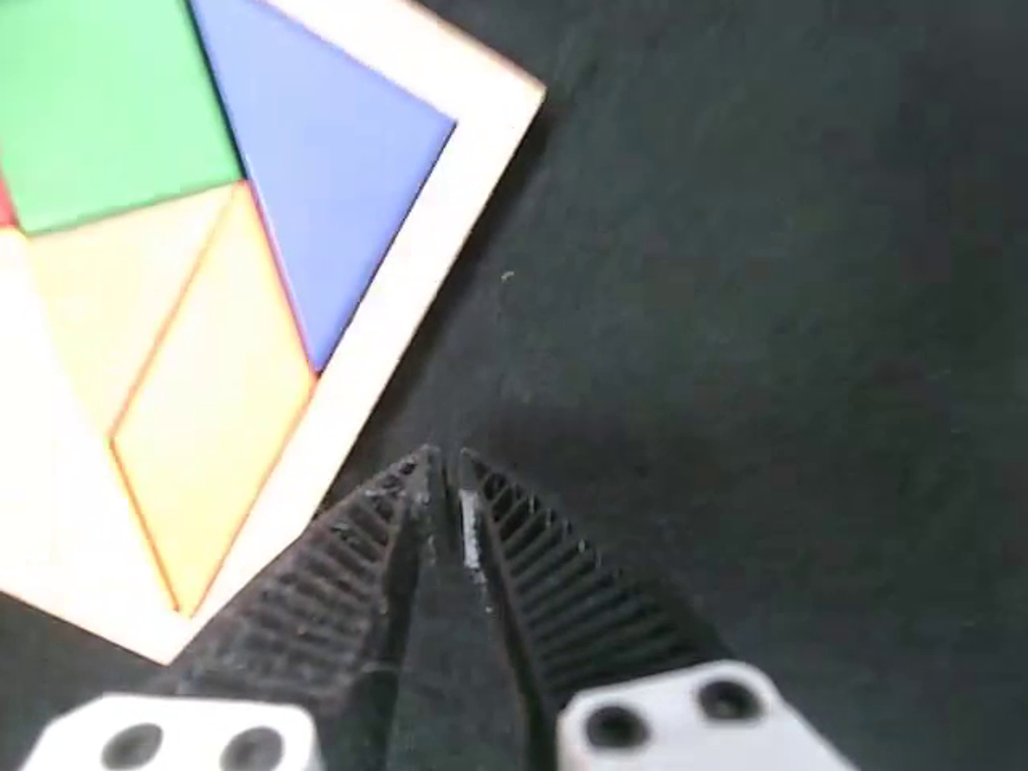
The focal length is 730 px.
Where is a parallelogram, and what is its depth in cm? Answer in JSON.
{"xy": [211, 403], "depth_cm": 13.0}
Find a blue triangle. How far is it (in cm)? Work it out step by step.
Location: (323, 145)
Opposite edges: (252, 187), (449, 119)
Size in pixels = √((449 − 252)² + (187 − 119)²) = 208 px
Physical size ≈ 3.5 cm
Depth = focal length × physical size ÷ size in pixels = 730 × 3.5 ÷ 208 = 12.3 cm
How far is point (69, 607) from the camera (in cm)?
13.5
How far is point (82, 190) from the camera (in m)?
0.122
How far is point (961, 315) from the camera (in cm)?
13.8
